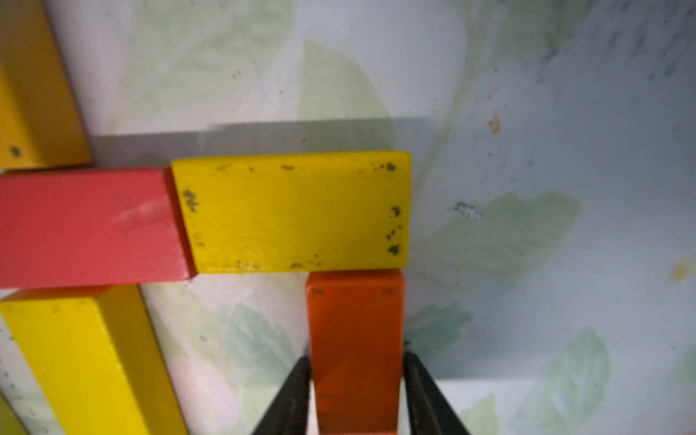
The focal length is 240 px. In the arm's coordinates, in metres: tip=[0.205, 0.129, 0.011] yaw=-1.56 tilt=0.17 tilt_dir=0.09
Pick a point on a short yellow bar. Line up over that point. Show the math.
Short yellow bar: pixel (294, 210)
Where the gripper would land: (360, 362)
Error right in the image ≈ -0.019 m
Error up in the image ≈ 0.060 m
Image right, in the arm's axes = (cos(yaw), sin(yaw)) = (cos(-1.56), sin(-1.56)) = (0.011, -1.000)
Image up, in the arm's axes = (-sin(yaw), cos(yaw)) = (1.000, 0.011)
Move = error right * image right + error up * image up = -0.019 * (0.011, -1.000) + 0.060 * (1.000, 0.011) = (0.060, 0.020) m
New position = tip + move = (0.205, 0.129) + (0.060, 0.020) = (0.265, 0.149) m
Length of the move = sqrt(0.060^2 + 0.020^2) = 0.063 m
Lined up before the move (within 0.02 m)? 0.063 >= 0.02, so no
